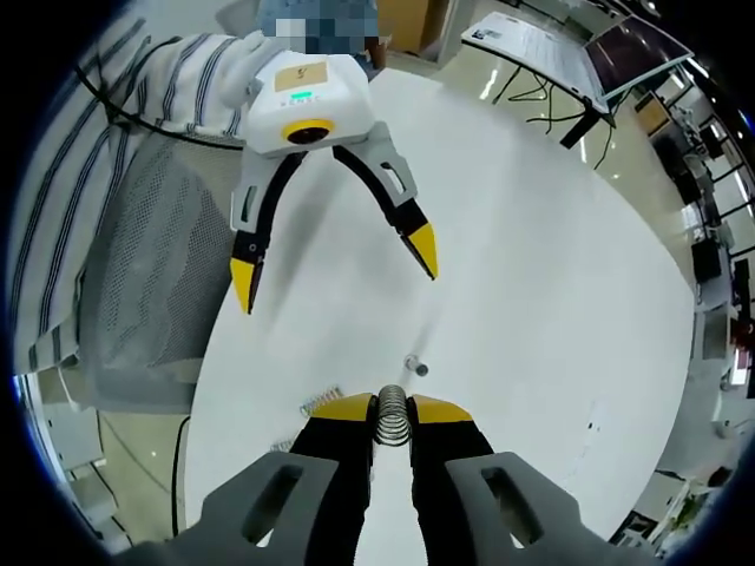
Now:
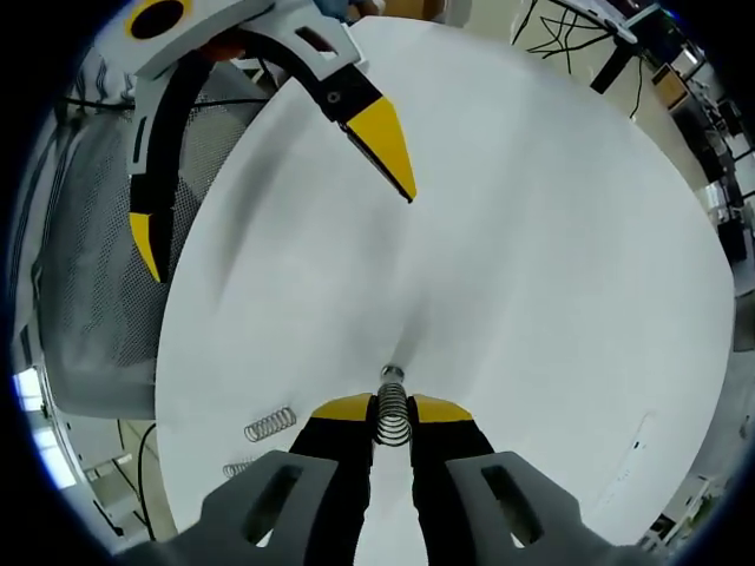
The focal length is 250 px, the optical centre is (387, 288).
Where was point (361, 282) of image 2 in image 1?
[388, 305]
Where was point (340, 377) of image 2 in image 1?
[373, 367]
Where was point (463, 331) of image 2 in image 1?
[451, 336]
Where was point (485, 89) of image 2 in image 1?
[472, 161]
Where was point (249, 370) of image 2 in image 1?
[304, 366]
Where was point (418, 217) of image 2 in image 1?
hidden
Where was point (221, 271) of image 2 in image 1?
[279, 293]
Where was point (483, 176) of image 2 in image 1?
[465, 235]
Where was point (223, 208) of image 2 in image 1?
[277, 243]
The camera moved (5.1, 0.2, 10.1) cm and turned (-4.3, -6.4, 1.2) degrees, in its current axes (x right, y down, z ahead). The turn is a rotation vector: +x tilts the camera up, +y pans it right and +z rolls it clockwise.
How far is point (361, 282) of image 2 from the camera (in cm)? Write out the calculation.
In image 1: (388, 305)
Lens distortion: small
Corrected for the turn = (388, 305) rotated by (4.3, 6.4, -1.2) degrees = (416, 286)
Shift in x = 416 − 361 = 55 px
Pixels from centre = 416 − 387 = 29 px
Depth = (focal length × move right − pixels from centre × move ahead) / shift = (250 × 5.1 − 29 × 10.1) / 55 = (1275 − 292.9) / 55 = 982.1 / 55 = 17.9 cm
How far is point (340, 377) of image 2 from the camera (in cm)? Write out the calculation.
In image 1: (373, 367)
Lens distortion: small
Corrected for the turn = (373, 367) rotated by (4.3, 6.4, -1.2) degrees = (402, 347)
Shift in x = 402 − 340 = 62 px
Pixels from centre = 402 − 387 = 15 px
Depth = (focal length × move right − pixels from centre × move ahead) / shift = (250 × 5.1 − 15 × 10.1) / 62 = (1275 − 151.5) / 62 = 1123.5 / 62 = 18.1 cm
